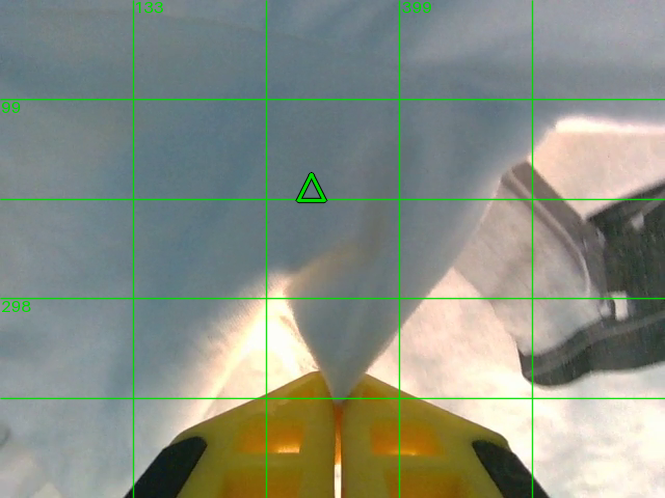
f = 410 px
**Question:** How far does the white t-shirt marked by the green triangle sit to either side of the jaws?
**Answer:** 8 mm to the left

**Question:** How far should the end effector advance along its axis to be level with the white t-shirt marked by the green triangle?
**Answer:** 45 mm

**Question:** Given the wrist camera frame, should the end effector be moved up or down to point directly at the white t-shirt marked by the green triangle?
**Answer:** Up

